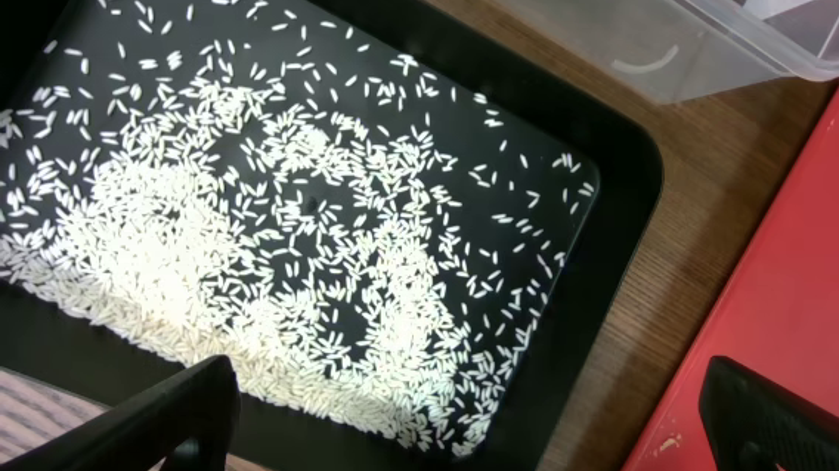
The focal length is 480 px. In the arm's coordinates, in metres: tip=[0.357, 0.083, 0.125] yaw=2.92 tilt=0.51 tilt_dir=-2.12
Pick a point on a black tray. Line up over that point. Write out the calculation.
Black tray: pixel (64, 352)
Going straight down, the gripper lands at: (420, 290)
Gap right in the picture: about -0.136 m
Gap up in the picture: about -0.019 m
Picture right, in the arm's axes = (cos(yaw), sin(yaw)) = (cos(2.92), sin(2.92)) = (-0.976, 0.220)
Picture up, in the arm's axes = (-sin(yaw), cos(yaw)) = (-0.220, -0.976)
Move = gap right * picture right + gap up * picture up = -0.136 * (-0.976, 0.220) + (-0.019) * (-0.220, -0.976) = (0.137, -0.011) m
Goal = tip + move = (0.357, 0.083) + (0.137, -0.011) = (0.494, 0.072) m
Distance to move = sqrt(0.137^2 + (-0.011)^2) = 0.137 m
Already lined up (within 0.02 m)? 0.137 >= 0.02, so no
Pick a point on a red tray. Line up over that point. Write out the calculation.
Red tray: pixel (808, 318)
Going straight down, the gripper lands at: (420, 290)
Gap right in the picture: about 0.218 m
Gap up in the picture: about -0.020 m
Picture right, in the arm's axes = (cos(yaw), sin(yaw)) = (cos(2.92), sin(2.92)) = (-0.976, 0.220)
Picture up, in the arm's axes = (-sin(yaw), cos(yaw)) = (-0.220, -0.976)
Move = gap right * picture right + gap up * picture up = 0.218 * (-0.976, 0.220) + (-0.020) * (-0.220, -0.976) = (-0.208, 0.067) m
Goal = tip + move = (0.357, 0.083) + (-0.208, 0.067) = (0.149, 0.150) m
Distance to move = sqrt((-0.208)^2 + 0.067^2) = 0.219 m
Already lined up (within 0.02 m)? 0.219 >= 0.02, so no
